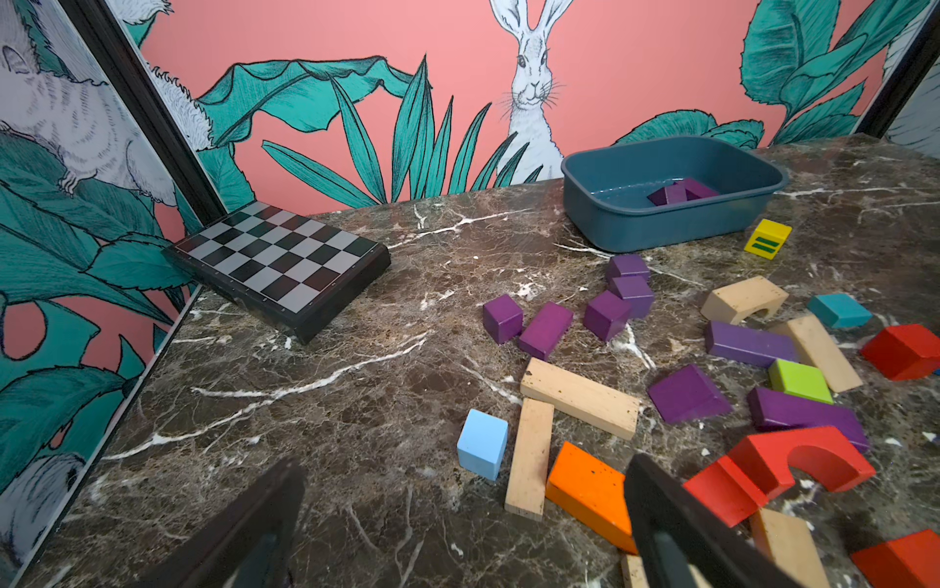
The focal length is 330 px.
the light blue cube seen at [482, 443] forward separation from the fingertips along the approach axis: 9.4 centimetres.
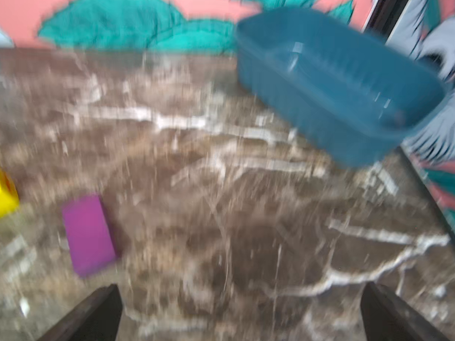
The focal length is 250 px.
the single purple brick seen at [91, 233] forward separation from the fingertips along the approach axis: 9.0 centimetres.
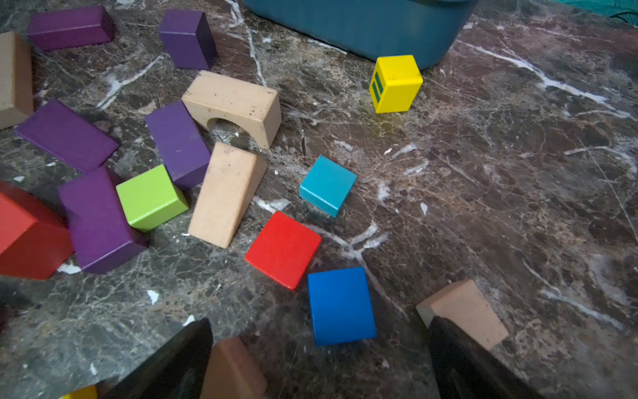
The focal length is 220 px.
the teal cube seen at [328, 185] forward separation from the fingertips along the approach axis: 7.6 centimetres.
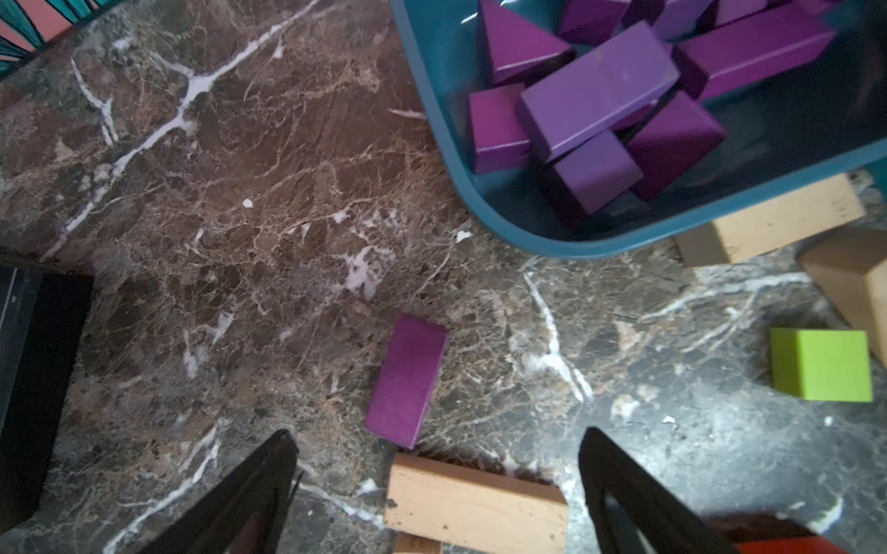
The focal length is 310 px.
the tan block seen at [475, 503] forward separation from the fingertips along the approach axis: 2.5 centimetres.
